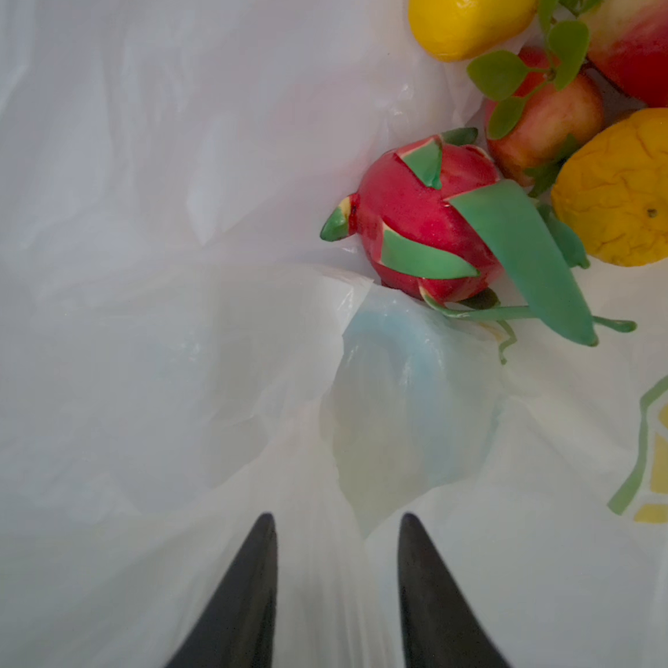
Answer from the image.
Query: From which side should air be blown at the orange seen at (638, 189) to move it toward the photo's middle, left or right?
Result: right
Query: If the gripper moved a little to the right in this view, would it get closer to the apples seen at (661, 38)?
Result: yes
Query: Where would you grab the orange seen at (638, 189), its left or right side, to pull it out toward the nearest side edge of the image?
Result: right
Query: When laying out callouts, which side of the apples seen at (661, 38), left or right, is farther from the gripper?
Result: right
